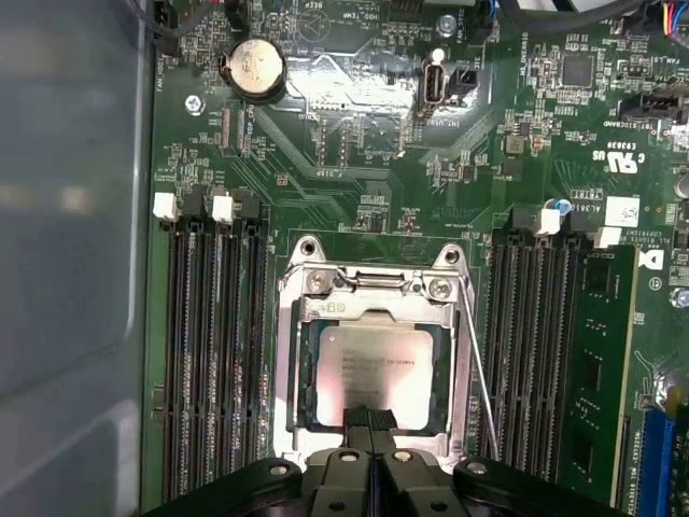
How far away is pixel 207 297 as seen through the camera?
16.6 cm

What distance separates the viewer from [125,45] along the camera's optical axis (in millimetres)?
145

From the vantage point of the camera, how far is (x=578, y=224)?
0.487ft

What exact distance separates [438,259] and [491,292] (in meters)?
0.025

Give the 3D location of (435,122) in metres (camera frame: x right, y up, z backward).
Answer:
(0.035, 0.055, -0.165)

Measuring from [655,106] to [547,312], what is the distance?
0.087 meters

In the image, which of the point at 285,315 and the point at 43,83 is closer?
the point at 43,83

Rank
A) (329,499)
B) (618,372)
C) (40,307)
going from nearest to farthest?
(329,499) < (40,307) < (618,372)

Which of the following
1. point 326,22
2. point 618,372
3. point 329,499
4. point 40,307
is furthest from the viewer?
point 326,22

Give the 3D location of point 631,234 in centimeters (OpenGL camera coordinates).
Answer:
(11.4, 1.2, -16.8)

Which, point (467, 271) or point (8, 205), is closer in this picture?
point (8, 205)

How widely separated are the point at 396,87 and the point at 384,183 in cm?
3.7

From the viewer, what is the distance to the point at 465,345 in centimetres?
16.9

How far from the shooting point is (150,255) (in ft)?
0.541

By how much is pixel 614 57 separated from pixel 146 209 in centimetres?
19.1

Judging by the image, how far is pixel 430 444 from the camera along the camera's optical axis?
0.164 m

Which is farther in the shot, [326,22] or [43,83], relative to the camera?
[326,22]

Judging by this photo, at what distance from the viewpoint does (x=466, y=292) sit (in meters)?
0.165

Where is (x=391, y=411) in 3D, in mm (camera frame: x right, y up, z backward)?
(17, -55, -158)

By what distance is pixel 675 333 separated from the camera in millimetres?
170

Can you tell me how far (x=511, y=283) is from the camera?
6.52 inches

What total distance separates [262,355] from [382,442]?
62mm

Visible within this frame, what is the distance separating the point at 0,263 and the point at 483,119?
0.527 ft
